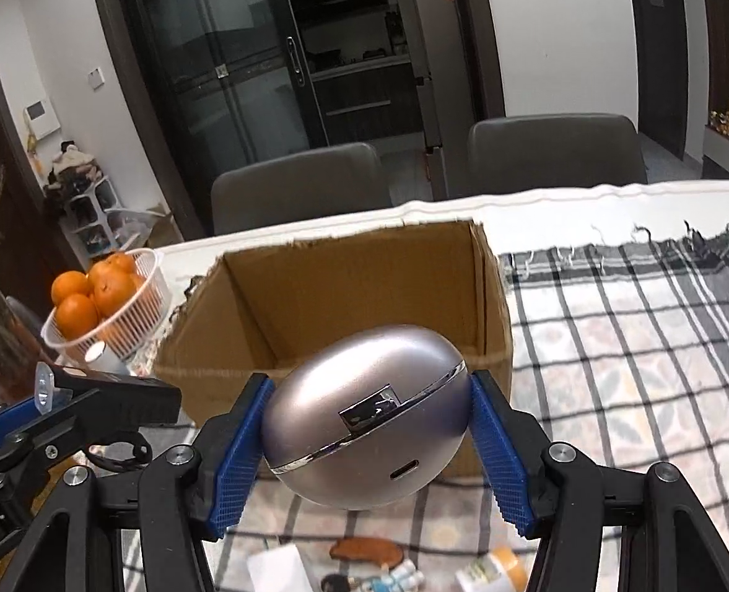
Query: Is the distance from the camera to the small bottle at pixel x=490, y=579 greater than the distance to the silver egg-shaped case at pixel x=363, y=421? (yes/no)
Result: yes
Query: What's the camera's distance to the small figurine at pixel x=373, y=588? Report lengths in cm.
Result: 20.3 cm
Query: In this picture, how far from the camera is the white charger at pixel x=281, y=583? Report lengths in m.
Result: 0.216 m
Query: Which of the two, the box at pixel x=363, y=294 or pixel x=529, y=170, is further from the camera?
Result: pixel x=529, y=170
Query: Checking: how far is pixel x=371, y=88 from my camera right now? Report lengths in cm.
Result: 296.6 cm
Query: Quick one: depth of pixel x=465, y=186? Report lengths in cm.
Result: 170.4 cm
